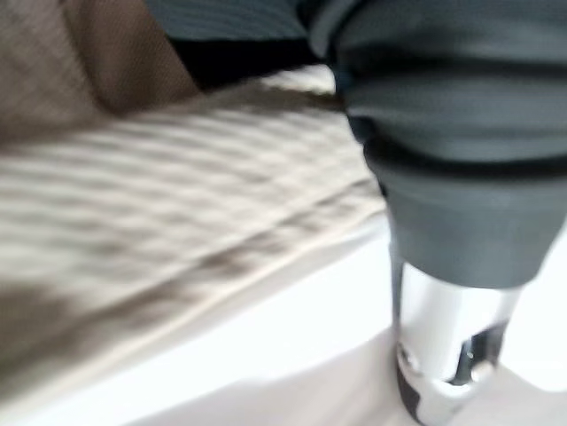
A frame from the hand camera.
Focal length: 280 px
depth from camera for the point at 434,122
No need to be exact. Spell it out.
Seven centimetres.
Distance, the point at 514,157 to the point at 434,122? No need to be exact. Spell it out.
Three centimetres.
Which is farther away in this picture, the point at 392,147 or the point at 421,402?
The point at 421,402.
